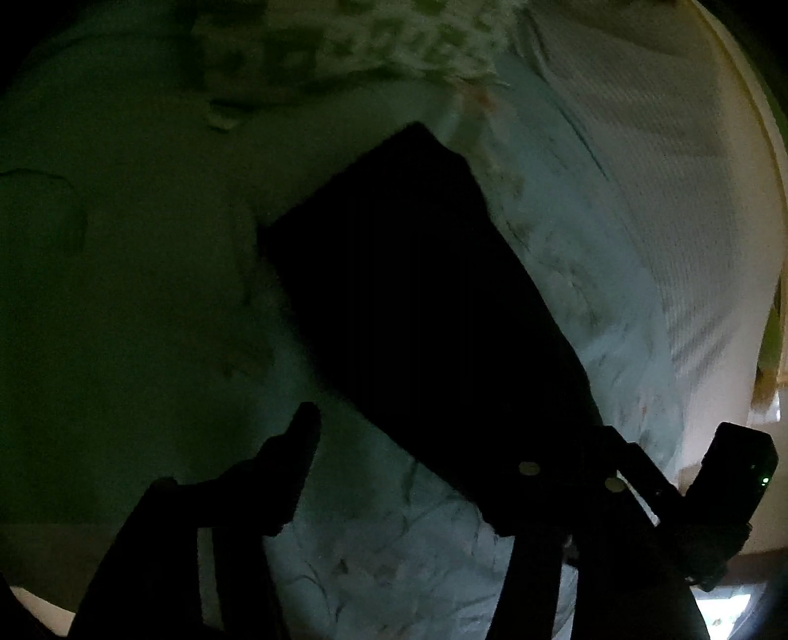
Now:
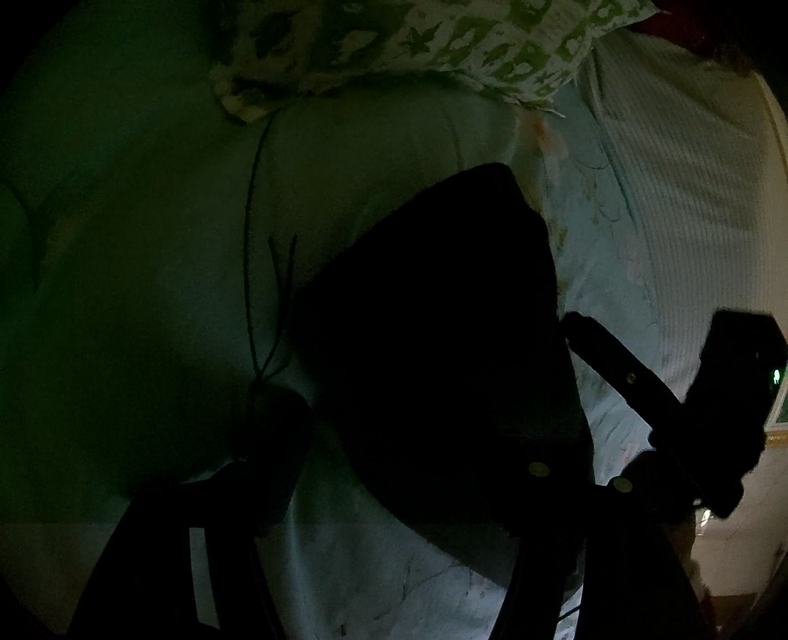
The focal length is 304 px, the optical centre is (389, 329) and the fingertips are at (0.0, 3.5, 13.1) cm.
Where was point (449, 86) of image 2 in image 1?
[390, 78]
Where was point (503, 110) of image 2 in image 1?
[444, 89]
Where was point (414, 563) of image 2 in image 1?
[413, 489]
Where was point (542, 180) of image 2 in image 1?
[488, 139]
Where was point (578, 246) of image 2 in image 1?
[539, 194]
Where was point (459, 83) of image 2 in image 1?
[400, 74]
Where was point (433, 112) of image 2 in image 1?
[371, 100]
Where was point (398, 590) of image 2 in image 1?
[398, 524]
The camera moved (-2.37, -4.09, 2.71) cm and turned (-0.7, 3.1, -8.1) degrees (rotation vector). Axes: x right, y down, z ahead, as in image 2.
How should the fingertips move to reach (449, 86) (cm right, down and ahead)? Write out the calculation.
In image 1: (390, 78)
Lens distortion: too large to triangulate
Depth by eye: about 16.6 cm
Right of the camera: about 4.4 cm
Down from the camera: about -17.8 cm
From the fingertips = (right, down, depth) - fingertips = (4.4, -17.8, 16.6) - (0.0, 3.5, 13.1) = (4.4, -21.3, 3.5) cm
Between the fingers? no
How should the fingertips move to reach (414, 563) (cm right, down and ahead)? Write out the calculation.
In image 1: (413, 489)
Lens distortion: too large to triangulate
Depth by eye: about 15.3 cm
Right of the camera: about 1.6 cm
Down from the camera: about 15.1 cm
From the fingertips = (right, down, depth) - fingertips = (1.6, 15.1, 15.3) - (0.0, 3.5, 13.1) = (1.6, 11.6, 2.2) cm
Between the fingers? no
